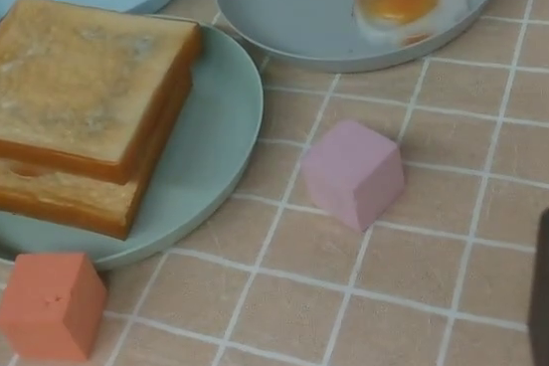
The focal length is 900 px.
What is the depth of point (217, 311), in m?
0.428
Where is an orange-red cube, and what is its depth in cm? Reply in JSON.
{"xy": [53, 295], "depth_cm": 41.3}
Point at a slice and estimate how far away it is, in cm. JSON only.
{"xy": [53, 98], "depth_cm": 48.1}
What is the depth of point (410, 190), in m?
0.456
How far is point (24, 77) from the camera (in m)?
0.495
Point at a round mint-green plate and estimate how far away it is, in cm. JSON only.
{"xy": [203, 161], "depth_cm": 49.7}
